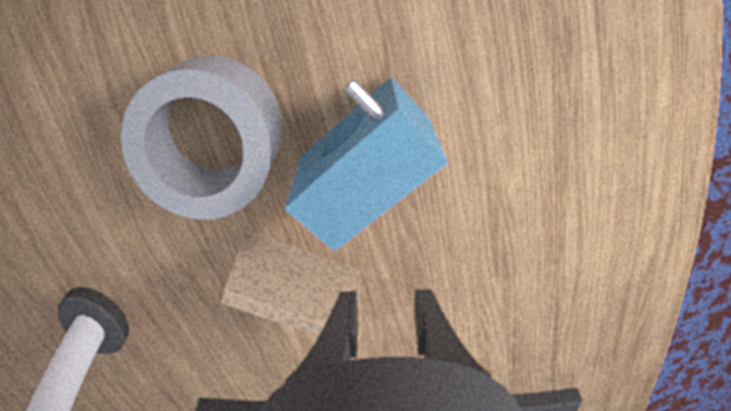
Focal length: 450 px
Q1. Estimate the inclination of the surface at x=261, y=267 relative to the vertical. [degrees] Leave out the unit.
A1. 0

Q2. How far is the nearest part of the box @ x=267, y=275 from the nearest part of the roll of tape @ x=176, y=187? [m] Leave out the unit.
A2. 0.040

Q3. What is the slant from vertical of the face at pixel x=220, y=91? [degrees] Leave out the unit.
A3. 90

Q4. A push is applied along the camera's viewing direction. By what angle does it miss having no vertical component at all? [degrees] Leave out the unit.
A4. 60

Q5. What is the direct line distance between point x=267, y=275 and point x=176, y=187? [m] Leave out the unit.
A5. 0.099

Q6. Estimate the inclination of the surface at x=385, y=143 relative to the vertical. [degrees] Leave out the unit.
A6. 90

